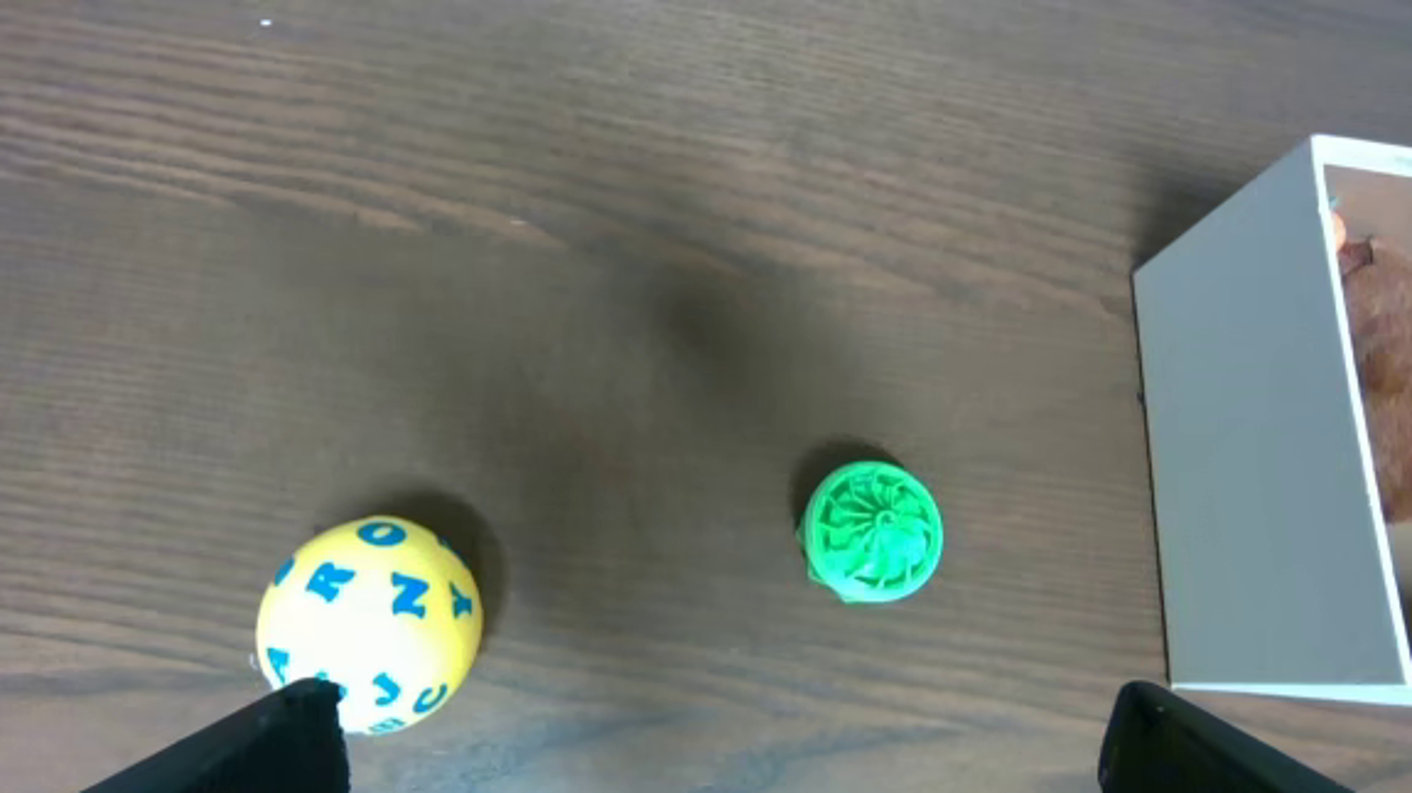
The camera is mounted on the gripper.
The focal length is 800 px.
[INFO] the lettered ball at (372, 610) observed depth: 228 millimetres
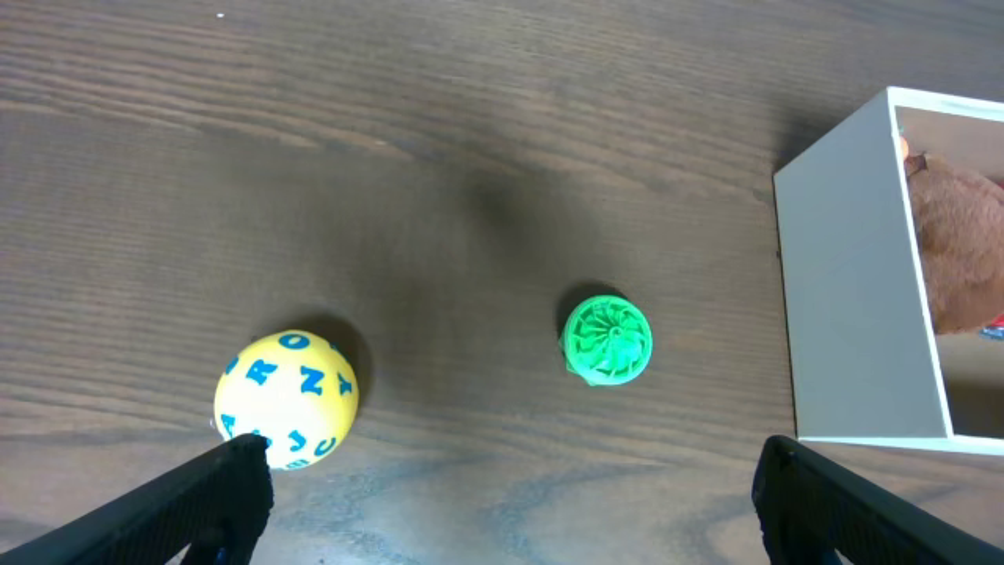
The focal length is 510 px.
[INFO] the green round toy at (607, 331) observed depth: 291 millimetres
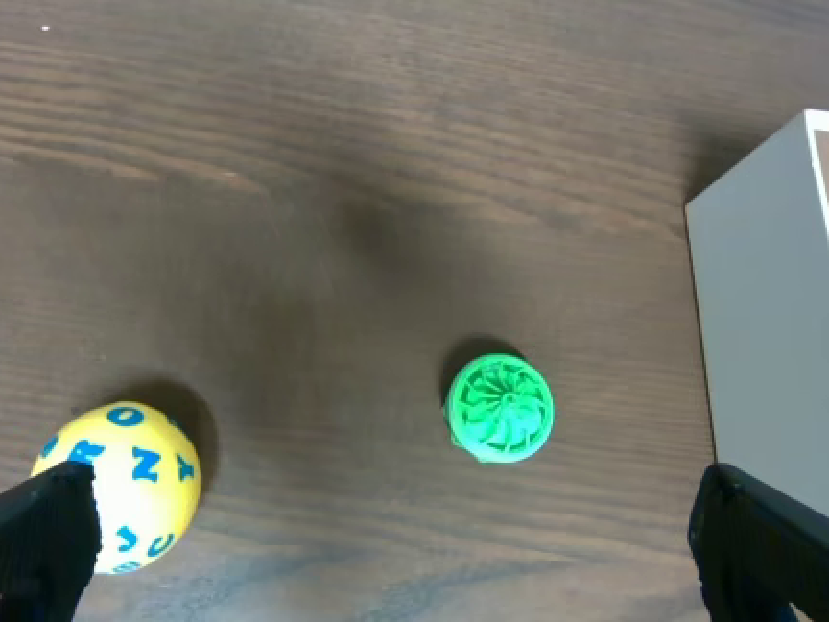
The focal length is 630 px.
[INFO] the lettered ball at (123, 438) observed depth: 241 millimetres
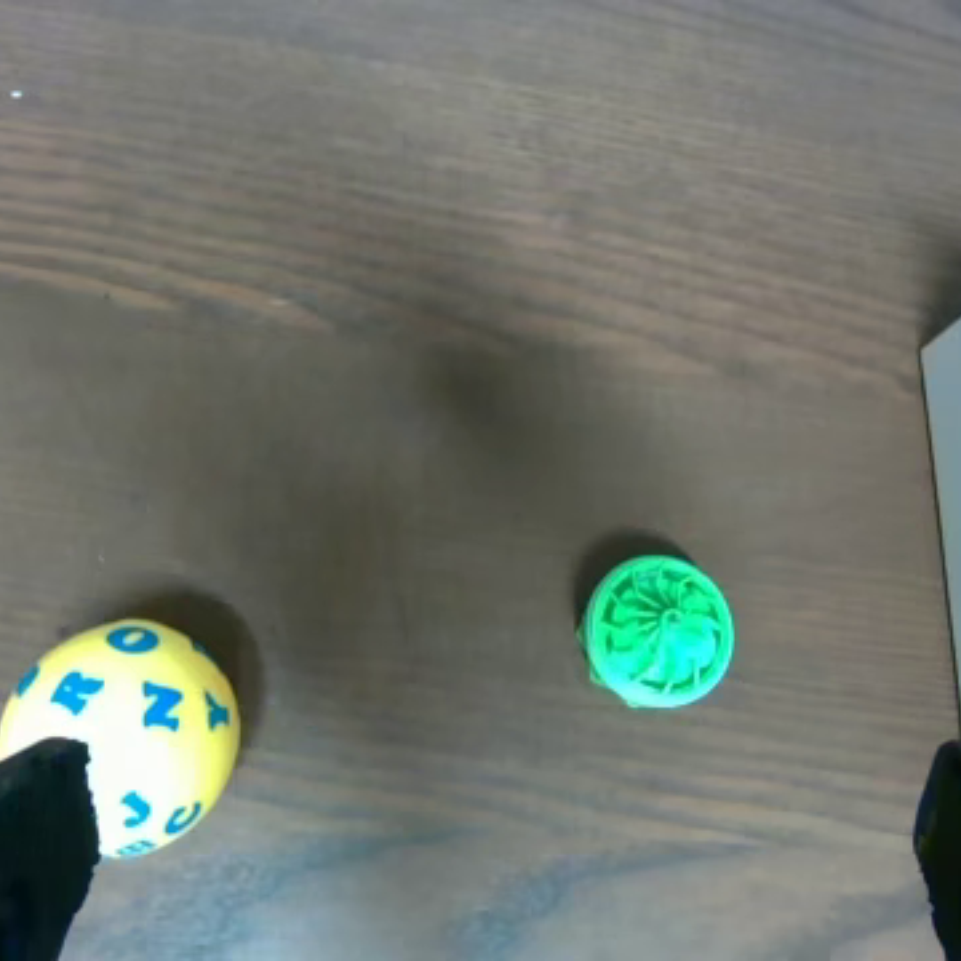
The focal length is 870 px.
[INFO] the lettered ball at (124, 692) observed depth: 235 millimetres
